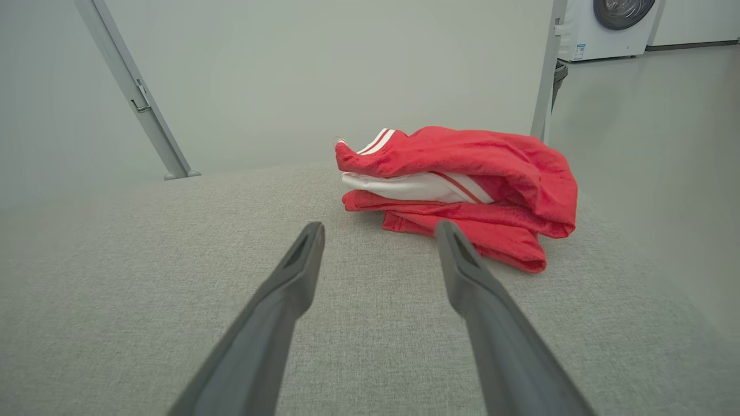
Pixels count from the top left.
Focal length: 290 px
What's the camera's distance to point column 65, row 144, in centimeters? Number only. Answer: 74
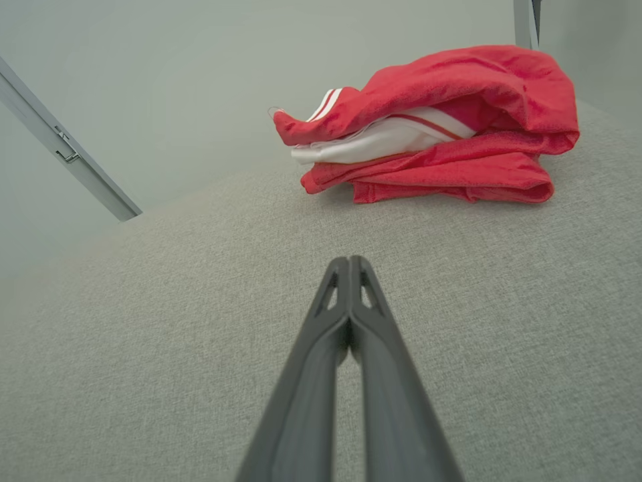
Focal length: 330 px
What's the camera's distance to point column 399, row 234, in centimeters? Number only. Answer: 24
